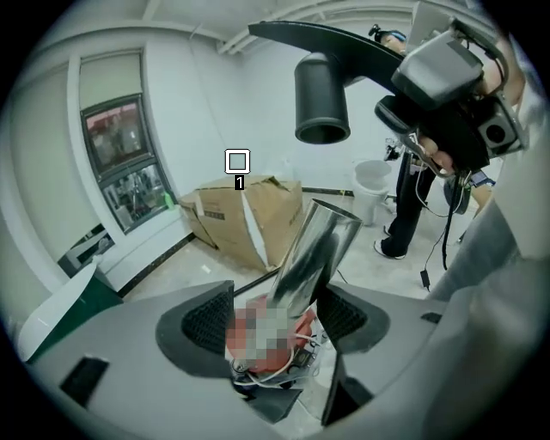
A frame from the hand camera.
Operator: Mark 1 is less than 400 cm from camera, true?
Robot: yes
